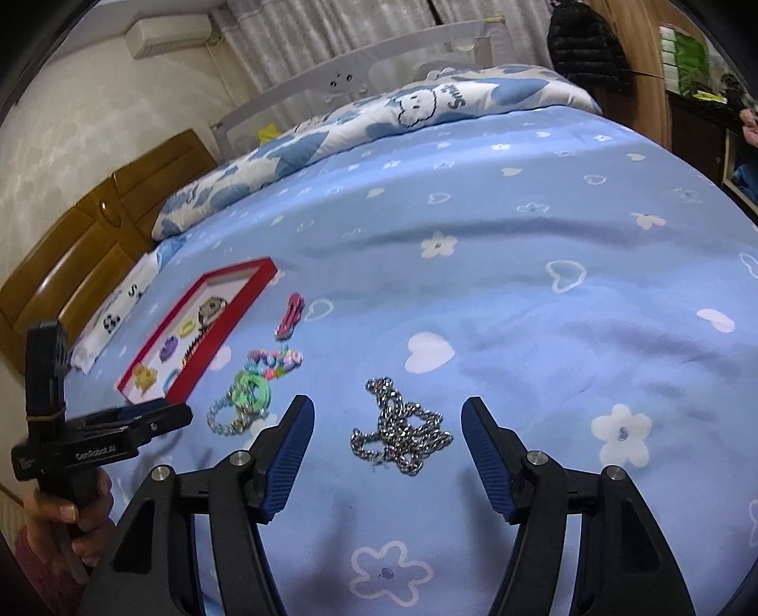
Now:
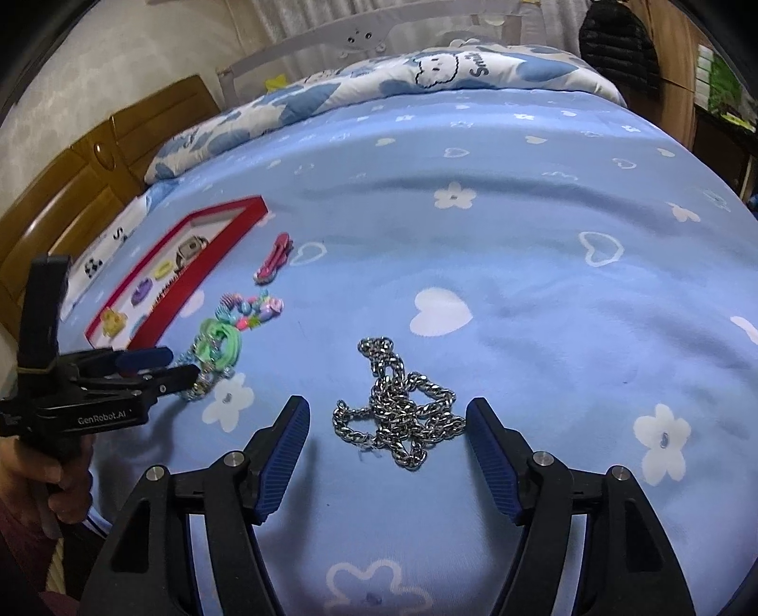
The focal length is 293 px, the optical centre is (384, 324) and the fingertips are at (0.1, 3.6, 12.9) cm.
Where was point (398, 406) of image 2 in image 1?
[399, 429]
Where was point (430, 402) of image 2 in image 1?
[423, 423]
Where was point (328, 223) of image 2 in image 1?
[332, 280]
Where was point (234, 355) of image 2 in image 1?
[266, 399]
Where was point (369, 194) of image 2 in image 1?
[365, 250]
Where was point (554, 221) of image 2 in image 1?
[525, 256]
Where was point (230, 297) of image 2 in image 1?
[256, 352]
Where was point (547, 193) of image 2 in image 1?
[520, 228]
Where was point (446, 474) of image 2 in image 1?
[438, 477]
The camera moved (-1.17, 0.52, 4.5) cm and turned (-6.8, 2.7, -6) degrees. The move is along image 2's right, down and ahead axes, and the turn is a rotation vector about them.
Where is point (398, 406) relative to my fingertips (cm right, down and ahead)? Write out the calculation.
In image 1: (399, 429)
Lens distortion: small
Without the rotation = (399, 429) rotated by (6.8, -2.7, 6) degrees = (376, 391)
Shift in x = 376 - 398 = -22 px
Pixels from centre = 376 - 384 = -8 px
Depth = (focal length × move right - pixels from centre × move ahead) / shift = (293 × (-1.17) - (-8) × 4.5) / (-22) = (-342.81 - (-36)) / (-22) = -306.81 / (-22) = 13.9 cm
Right of the camera = (x - centre x) × depth / focal length = (398 - 384) × 13.9 / 293 = 0.7 cm
Down from the camera = (y - centre y) × depth / focal length = (406 - 324) × 13.9 / 293 = 3.9 cm
Offset = (right, down, depth) - fingertips = (0.7, 3.9, 13.9) - (0.1, 3.6, 12.9) = (0.6, 0.3, 1.0) cm
If I closed now, would that point be between the fingertips? maybe
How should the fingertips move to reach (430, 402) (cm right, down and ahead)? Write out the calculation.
In image 1: (423, 423)
Lens distortion: small
Without the rotation = (423, 423) rotated by (6.8, -2.7, 6) degrees = (400, 388)
Shift in x = 400 - 430 = -30 px
Pixels from centre = 400 - 384 = 16 px
Depth = (focal length × move right - pixels from centre × move ahead) / shift = (293 × (-1.17) - 16 × 4.5) / (-30) = (-342.81 - 72) / (-30) = -414.81 / (-30) = 13.8 cm
Right of the camera = (x - centre x) × depth / focal length = (430 - 384) × 13.8 / 293 = 2.2 cm
Down from the camera = (y - centre y) × depth / focal length = (402 - 324) × 13.8 / 293 = 3.7 cm
Offset = (right, down, depth) - fingertips = (2.2, 3.7, 13.8) - (0.1, 3.6, 12.9) = (2.1, 0.1, 0.9) cm
If I closed now, would that point be between the fingertips? maybe
